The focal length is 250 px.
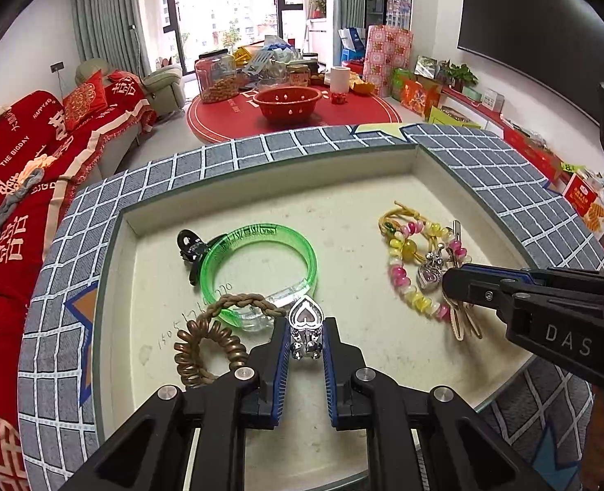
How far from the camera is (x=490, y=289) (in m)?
0.10

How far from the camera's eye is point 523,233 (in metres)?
0.19

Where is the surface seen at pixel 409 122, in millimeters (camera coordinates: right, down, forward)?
(836, -983, 1694)

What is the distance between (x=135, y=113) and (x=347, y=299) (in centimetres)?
197.1

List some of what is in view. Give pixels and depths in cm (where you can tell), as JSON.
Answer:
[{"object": "silver heart clip", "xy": [305, 329], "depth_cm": 11.7}, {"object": "green bangle", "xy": [259, 271]}, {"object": "tray", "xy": [263, 185], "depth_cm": 20.9}]

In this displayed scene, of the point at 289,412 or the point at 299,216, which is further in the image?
the point at 299,216

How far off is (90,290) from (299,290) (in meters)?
0.19

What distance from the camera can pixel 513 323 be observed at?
0.07 meters

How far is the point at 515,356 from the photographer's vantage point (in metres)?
0.12

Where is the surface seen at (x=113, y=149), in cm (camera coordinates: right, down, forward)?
(-108.8, -57.5, 108.7)

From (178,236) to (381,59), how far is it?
99.85 inches

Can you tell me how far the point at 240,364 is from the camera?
114 millimetres

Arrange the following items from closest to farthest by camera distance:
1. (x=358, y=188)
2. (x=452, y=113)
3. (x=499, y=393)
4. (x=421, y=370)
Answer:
(x=499, y=393), (x=421, y=370), (x=358, y=188), (x=452, y=113)

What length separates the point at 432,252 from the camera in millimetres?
164

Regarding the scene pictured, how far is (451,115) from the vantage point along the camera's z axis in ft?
4.76

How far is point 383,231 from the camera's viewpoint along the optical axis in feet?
0.61

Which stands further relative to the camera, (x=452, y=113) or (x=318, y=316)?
(x=452, y=113)

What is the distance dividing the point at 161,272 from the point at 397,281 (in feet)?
0.56
